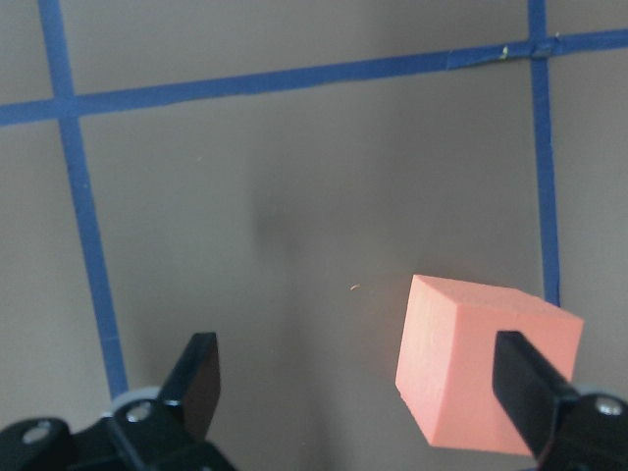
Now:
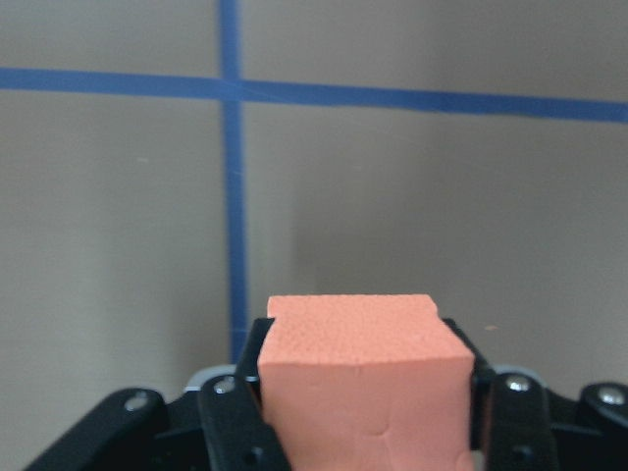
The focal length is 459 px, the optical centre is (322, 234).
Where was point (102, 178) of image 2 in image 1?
out of view
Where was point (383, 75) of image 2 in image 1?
[207, 68]
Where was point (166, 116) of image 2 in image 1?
[10, 142]
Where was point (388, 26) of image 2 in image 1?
[202, 23]
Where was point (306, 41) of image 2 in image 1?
[128, 49]
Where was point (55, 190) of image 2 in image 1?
out of view
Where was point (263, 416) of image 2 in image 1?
on the gripper
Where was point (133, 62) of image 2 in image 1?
out of view
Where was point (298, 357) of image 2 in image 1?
moved
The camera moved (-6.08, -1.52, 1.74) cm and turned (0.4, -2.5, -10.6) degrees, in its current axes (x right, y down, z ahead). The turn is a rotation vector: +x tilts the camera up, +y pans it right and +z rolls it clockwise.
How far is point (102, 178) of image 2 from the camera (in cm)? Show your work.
In image 1: out of view, so can't triangulate
Estimated depth ≈ 22.2 cm
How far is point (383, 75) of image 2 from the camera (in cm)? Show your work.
In image 1: (207, 68)
Lens distortion: small
With the camera's turn undone = (207, 68) rotated by (-0.4, 2.5, 10.6) degrees = (260, 57)
Parallax in x = 260 − 383 = -123 px
Pixels from centre = 260 − 322 = -62 px
Depth = (focal length × move right − pixels from centre × move ahead) ÷ parallax = (459 × (-6.08) − (-62) × 1.74) ÷ (-123) = (-2790.72 − (-107.88)) ÷ (-123) = -2682.84 ÷ (-123) = 21.8 cm
